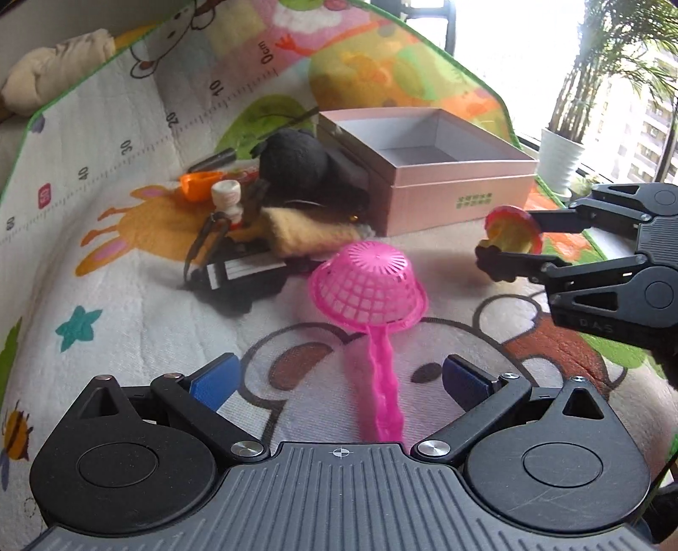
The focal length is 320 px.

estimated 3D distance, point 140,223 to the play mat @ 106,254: 0.055 meters.
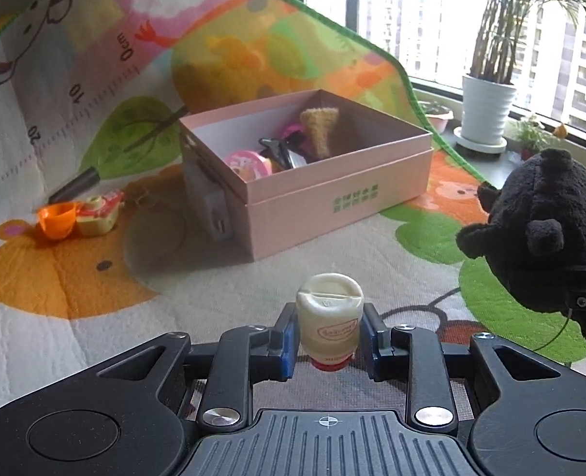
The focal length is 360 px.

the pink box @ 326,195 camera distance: 0.287 meters.
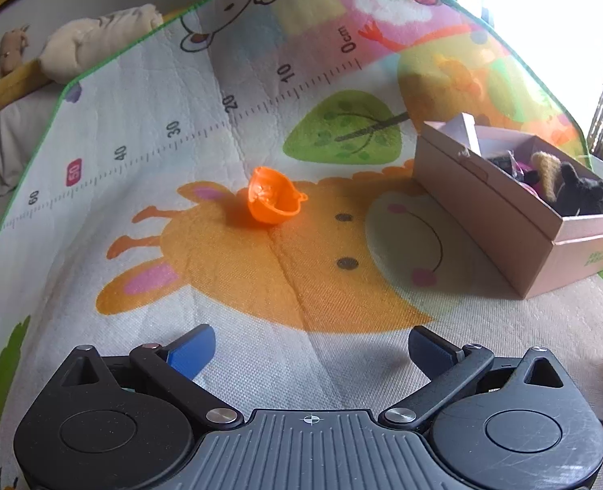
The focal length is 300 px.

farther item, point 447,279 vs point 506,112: Point 506,112.
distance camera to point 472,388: 0.071 meters.
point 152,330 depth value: 0.152 meters.
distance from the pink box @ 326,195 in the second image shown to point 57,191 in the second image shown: 0.321 meters.
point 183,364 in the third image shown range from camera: 0.101 meters.
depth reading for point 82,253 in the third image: 0.233 meters.
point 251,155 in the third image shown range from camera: 0.390 meters.
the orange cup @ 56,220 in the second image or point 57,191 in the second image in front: The orange cup @ 56,220 in the second image.
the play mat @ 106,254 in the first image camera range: 0.239 meters.
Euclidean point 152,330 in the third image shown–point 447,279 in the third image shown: 0.194 meters.
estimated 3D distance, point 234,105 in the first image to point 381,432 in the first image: 0.526 meters.
